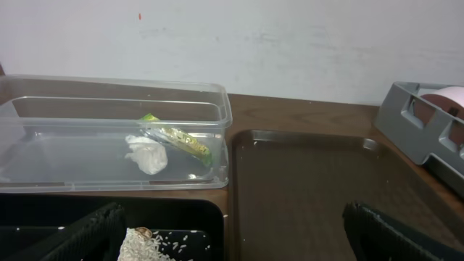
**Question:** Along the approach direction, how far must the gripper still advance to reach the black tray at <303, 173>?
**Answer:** Still 233 mm.

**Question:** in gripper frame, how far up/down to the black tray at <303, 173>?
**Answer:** It's 151 mm down.

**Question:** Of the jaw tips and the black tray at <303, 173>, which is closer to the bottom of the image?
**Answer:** The jaw tips are closer to the bottom edge than the black tray at <303, 173>.

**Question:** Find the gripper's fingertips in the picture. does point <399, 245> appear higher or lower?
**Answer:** In the picture, point <399, 245> appears lower than the gripper's fingertips.

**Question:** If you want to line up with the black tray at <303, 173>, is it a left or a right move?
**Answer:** I'm going with right.

